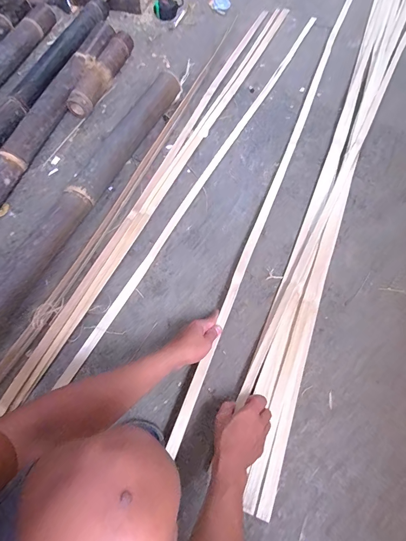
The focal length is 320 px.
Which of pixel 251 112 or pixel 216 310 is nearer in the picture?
pixel 216 310

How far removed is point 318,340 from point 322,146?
0.553m

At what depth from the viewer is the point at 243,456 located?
1.634 feet

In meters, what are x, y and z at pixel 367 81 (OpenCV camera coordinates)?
(0.512, -0.588, 0.989)

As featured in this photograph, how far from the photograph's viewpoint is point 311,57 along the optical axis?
106.7cm

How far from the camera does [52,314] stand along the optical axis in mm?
701

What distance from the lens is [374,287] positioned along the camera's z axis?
712 millimetres

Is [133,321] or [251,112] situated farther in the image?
[251,112]

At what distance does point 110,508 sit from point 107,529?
0.010 metres

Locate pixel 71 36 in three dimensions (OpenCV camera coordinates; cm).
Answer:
(-43.2, -77.0, 104.6)

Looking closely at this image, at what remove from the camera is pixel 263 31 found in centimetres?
112.9

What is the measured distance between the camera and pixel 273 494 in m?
0.565

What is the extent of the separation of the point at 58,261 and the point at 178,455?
511 mm

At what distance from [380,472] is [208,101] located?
3.372 feet

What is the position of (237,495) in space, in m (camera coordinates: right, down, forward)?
(0.048, 0.313, 0.444)

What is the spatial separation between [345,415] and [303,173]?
0.597 meters

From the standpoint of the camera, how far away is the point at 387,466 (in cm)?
57.3

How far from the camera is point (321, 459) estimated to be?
0.589 meters

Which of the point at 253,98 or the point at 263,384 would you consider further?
the point at 253,98

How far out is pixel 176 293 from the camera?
735 millimetres

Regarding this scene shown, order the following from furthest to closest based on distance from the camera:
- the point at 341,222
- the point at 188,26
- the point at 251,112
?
1. the point at 188,26
2. the point at 251,112
3. the point at 341,222

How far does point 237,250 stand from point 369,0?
115.2cm

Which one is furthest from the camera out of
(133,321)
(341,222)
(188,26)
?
(188,26)
